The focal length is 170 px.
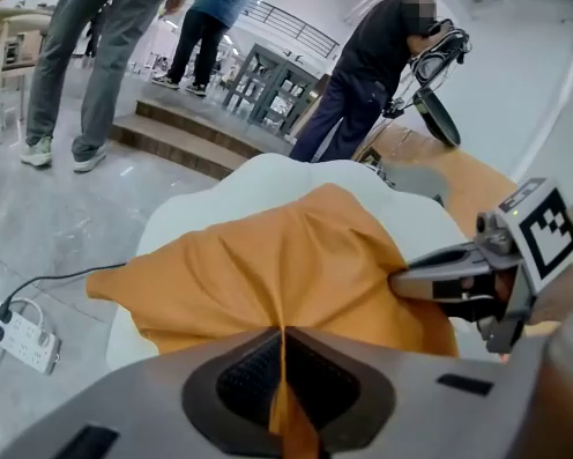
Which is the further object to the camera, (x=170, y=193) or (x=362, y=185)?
(x=170, y=193)

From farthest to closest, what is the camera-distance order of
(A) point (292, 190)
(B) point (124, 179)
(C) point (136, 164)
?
(C) point (136, 164), (B) point (124, 179), (A) point (292, 190)

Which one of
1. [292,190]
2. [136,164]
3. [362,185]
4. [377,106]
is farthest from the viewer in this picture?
[377,106]

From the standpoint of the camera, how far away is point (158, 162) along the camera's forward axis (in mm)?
808

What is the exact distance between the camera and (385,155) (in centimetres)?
126.2

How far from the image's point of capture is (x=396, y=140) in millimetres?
1210

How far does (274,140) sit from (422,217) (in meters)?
1.415

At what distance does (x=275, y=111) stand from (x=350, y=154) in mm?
1235

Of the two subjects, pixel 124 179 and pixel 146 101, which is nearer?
pixel 124 179

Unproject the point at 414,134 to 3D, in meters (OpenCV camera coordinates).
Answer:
(0.966, -0.725, 1.077)

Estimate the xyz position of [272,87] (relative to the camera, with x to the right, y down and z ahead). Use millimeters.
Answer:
(-141, -1516, 1575)

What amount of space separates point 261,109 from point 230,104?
38.1 centimetres

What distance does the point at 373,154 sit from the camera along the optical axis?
92.5 cm

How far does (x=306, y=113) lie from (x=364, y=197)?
1.477 metres

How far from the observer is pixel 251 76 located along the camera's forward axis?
155.6 cm

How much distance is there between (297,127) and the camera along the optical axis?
159.3 cm

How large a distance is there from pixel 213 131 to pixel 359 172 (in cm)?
111.2

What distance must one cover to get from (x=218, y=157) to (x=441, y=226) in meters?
1.134

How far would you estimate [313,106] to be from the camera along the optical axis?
1.452m

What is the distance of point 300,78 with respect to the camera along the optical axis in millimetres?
1594

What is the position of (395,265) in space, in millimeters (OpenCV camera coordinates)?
(112, 36, 161)

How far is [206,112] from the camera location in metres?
1.274
